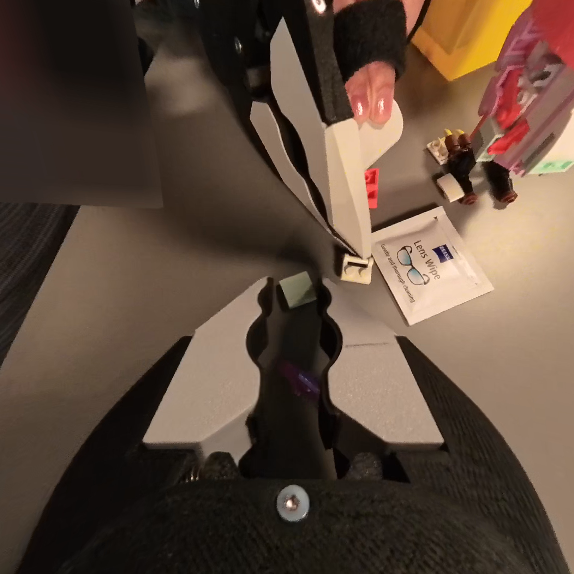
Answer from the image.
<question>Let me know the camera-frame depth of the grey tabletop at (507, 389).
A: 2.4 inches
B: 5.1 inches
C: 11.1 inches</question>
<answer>B: 5.1 inches</answer>
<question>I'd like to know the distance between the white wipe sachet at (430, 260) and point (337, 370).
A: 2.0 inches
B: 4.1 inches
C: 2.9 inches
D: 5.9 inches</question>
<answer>B: 4.1 inches</answer>
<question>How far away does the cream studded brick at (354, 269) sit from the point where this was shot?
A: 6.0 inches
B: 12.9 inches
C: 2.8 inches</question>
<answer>A: 6.0 inches</answer>
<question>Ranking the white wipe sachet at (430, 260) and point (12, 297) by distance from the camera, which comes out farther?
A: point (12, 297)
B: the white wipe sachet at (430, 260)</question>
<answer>A: point (12, 297)</answer>
